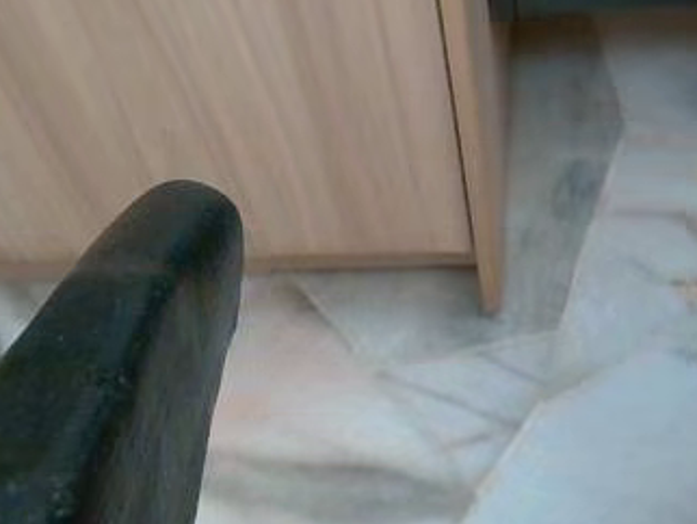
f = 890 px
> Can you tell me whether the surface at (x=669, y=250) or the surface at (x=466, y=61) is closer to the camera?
the surface at (x=466, y=61)
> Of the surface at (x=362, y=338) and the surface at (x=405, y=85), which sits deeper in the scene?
the surface at (x=362, y=338)
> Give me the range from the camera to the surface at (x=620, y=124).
92.5 cm
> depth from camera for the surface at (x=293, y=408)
77.8 cm
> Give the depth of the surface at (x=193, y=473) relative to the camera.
8.8 cm
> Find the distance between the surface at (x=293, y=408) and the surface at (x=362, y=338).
8.9 cm
